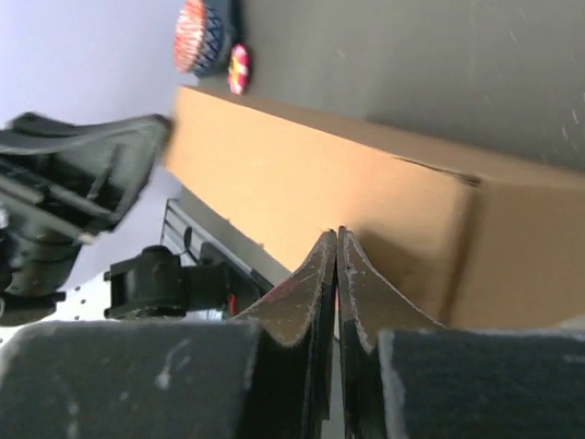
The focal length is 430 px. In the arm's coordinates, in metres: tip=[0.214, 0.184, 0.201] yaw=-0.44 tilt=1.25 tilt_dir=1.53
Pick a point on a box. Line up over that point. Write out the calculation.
Box: pixel (491, 239)
Going straight down, the gripper lands at: (565, 249)
Offset right in the image ≈ 0.049 m, after correcting for the viewing angle (in raw pixels, the point is left of the landing spot)
Offset up in the image ≈ -0.001 m
Image right, in the arm's axes = (cos(yaw), sin(yaw)) = (cos(-0.44), sin(-0.44)) = (0.905, -0.426)
Image up, in the arm's axes = (-sin(yaw), cos(yaw)) = (0.426, 0.905)
Move = offset right × image right + offset up × image up = 0.049 × (0.905, -0.426) + (-0.001) × (0.426, 0.905) = (0.044, -0.022) m
New position = tip + move = (0.214, 0.184) + (0.044, -0.022) = (0.258, 0.162) m
Distance to move = √(0.044² + (-0.022)²) = 0.049 m
Lined up already (within 0.02 m)? 0.049 ≥ 0.02, so no
